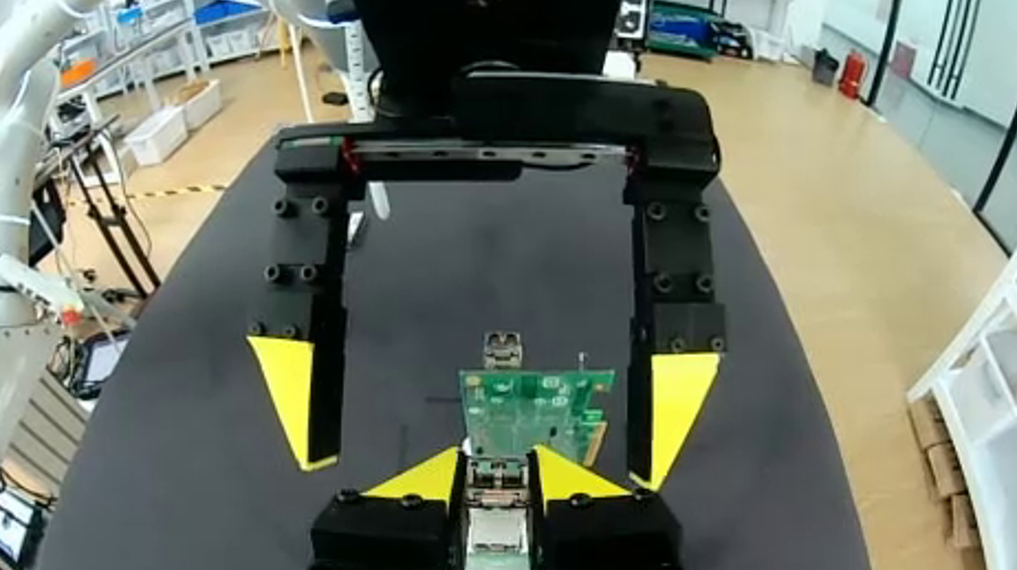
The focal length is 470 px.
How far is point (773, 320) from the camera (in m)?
0.394
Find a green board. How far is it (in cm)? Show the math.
Pixel: (516, 410)
Opposite edges: (465, 417), (604, 417)
Span in the image = 604 - 465 = 139 px
Actual span ~ 6.5 cm
Depth = focal length * actual span / span in the image = 470 * 6.5 / 139 = 22.0 cm
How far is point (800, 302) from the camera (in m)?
1.409
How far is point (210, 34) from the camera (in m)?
3.483
